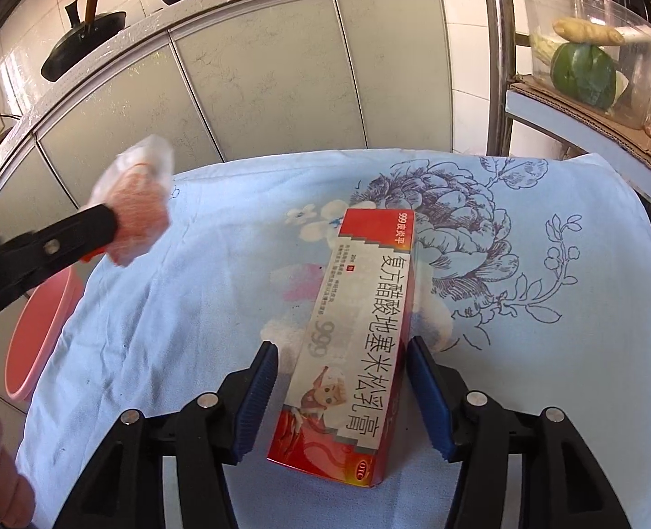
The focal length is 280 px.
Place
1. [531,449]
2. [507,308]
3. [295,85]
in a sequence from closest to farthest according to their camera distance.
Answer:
[531,449]
[507,308]
[295,85]

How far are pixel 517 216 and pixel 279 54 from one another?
0.630m

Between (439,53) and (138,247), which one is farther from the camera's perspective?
(439,53)

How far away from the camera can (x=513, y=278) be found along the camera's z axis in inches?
5.08

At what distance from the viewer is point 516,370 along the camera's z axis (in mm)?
100

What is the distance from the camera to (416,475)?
0.085 metres

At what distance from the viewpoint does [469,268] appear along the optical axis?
0.461 ft

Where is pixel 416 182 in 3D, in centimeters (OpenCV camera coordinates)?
(6.3, -5.7, 18.3)

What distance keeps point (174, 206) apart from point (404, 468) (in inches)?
11.39

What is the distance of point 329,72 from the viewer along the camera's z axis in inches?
23.34

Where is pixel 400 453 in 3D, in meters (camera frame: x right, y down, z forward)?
(0.030, 0.077, 0.093)

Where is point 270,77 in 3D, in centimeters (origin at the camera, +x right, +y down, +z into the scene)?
(-13.4, -43.7, 54.7)

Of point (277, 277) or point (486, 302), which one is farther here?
point (277, 277)

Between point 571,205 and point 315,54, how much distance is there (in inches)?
25.87

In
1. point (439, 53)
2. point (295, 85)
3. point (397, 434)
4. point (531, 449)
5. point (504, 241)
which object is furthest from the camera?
point (439, 53)

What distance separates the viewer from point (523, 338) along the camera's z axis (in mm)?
108

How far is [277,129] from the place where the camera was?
64.1cm

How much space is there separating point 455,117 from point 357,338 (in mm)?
1018

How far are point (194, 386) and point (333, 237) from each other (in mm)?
124

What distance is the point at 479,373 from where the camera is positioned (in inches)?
4.14

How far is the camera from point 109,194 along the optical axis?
10.2 centimetres

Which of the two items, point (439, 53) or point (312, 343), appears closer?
point (312, 343)

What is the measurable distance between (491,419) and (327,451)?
2.25 inches
